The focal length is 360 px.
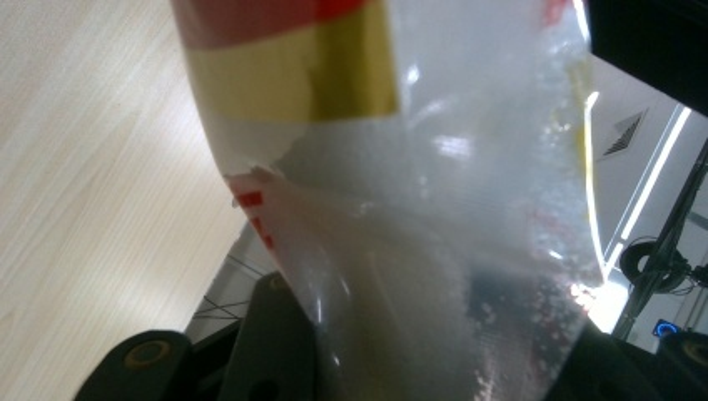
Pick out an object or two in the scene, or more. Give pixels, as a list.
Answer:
- bag (399, 192)

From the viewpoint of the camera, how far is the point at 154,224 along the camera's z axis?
322 mm

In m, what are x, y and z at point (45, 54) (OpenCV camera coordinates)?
(-0.139, -0.066, 0.163)

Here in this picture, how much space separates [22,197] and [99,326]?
186 mm

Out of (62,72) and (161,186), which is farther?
(161,186)

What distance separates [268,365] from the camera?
0.055 metres

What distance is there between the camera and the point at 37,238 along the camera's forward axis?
211mm

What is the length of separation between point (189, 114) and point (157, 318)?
0.282 metres

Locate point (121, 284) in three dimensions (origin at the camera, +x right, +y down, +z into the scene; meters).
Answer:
(-0.207, 0.075, 0.322)

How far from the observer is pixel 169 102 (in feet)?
0.845

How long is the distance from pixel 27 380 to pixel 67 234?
0.132 meters

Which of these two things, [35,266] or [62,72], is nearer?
[62,72]

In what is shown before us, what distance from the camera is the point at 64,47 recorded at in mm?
169

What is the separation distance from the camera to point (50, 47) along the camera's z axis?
0.537 ft

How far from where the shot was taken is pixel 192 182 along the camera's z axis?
34.9cm

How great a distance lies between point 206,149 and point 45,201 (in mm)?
148

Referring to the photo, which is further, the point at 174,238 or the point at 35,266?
the point at 174,238

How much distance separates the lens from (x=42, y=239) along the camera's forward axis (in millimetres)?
215
